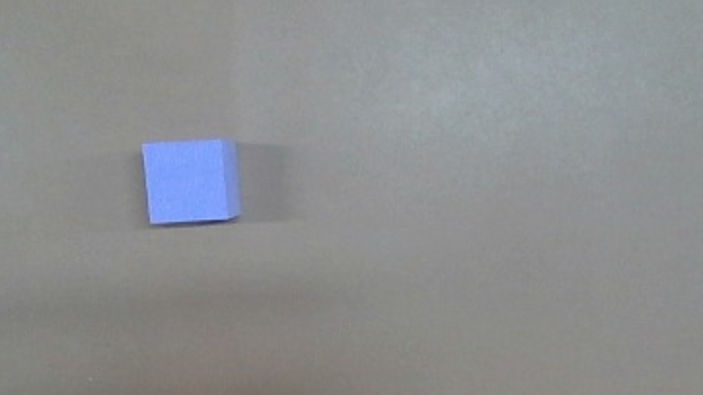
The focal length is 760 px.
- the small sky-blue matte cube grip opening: 6.8 cm
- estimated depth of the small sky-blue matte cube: 56.3 cm
